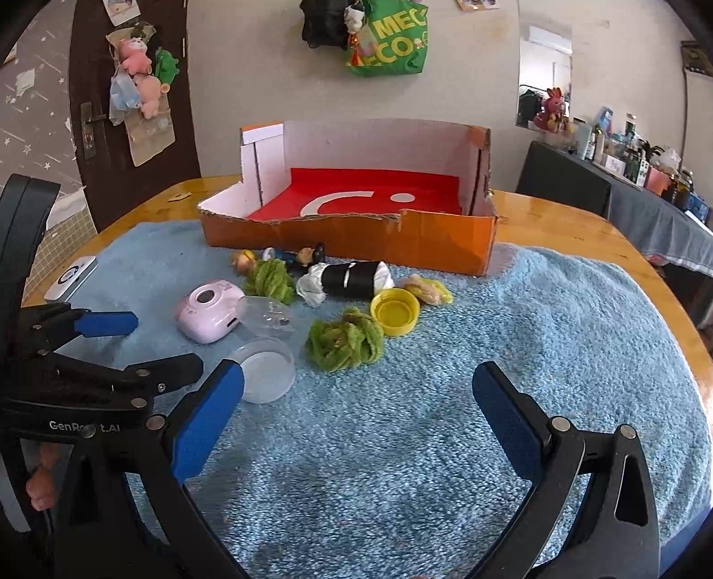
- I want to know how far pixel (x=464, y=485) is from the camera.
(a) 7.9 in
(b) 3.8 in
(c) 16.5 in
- b
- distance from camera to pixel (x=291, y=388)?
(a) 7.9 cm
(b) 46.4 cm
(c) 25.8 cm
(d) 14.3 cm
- d
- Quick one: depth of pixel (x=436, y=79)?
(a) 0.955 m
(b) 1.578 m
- a
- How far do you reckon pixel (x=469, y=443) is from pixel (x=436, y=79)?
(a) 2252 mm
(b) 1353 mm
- b
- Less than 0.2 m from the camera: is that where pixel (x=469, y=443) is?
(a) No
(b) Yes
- b
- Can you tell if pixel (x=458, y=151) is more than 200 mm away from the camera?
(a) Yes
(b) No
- a
